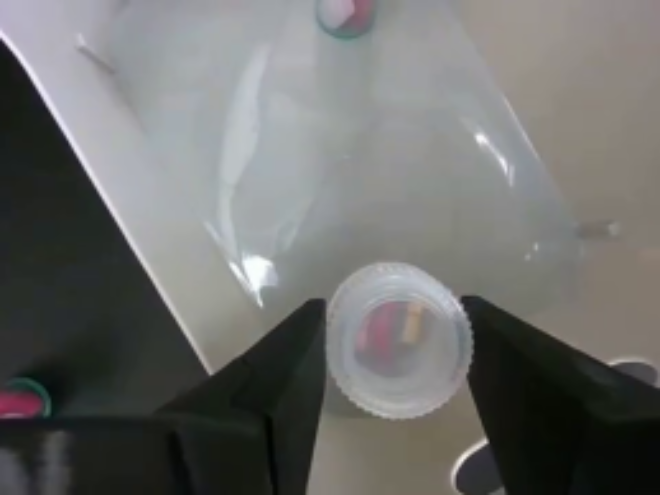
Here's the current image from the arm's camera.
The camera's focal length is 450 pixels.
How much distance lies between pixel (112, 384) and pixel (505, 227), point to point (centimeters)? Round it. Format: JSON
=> {"result_cm": 15}
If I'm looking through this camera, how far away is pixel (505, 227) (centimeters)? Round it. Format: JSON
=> {"result_cm": 16}
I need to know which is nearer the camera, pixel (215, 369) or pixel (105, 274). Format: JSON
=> {"result": "pixel (215, 369)"}
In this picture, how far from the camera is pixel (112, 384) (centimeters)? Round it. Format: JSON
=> {"result_cm": 16}
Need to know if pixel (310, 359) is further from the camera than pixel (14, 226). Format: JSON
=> {"result": false}
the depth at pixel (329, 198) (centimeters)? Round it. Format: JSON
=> {"result_cm": 16}
